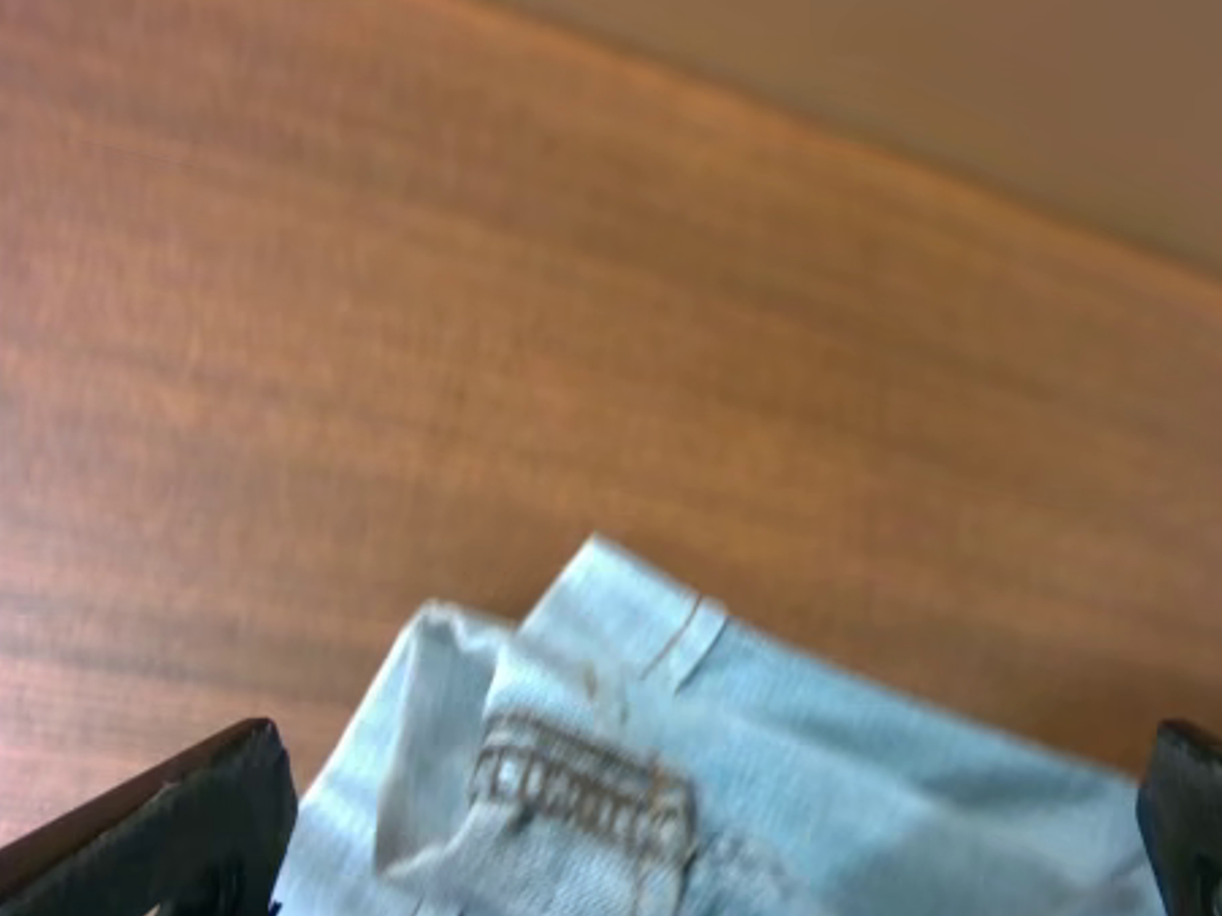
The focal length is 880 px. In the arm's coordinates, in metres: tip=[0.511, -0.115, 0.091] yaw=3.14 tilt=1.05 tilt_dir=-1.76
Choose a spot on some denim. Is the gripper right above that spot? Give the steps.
Denim: at (611, 776)
Spot straight below the gripper: (585, 863)
Offset right in the picture ~ 0.003 m
Offset up in the picture ~ 0.015 m
Picture right, in the arm's axes = (cos(yaw), sin(yaw)) = (cos(3.14), sin(3.14)) = (-1.000, 0.002)
Picture up, in the arm's axes = (-sin(yaw), cos(yaw)) = (-0.002, -1.000)
Move = offset right * picture right + offset up * picture up = 0.003 * (-1.000, 0.002) + 0.015 * (-0.002, -1.000) = (-0.003, -0.015) m
New position = tip + move = (0.511, -0.115) + (-0.003, -0.015) = (0.508, -0.130) m
Distance to move = sqrt((-0.003)**2 + (-0.015)**2) = 0.015 m
Lined up (within 0.02 m)? 0.015 < 0.02, so yes
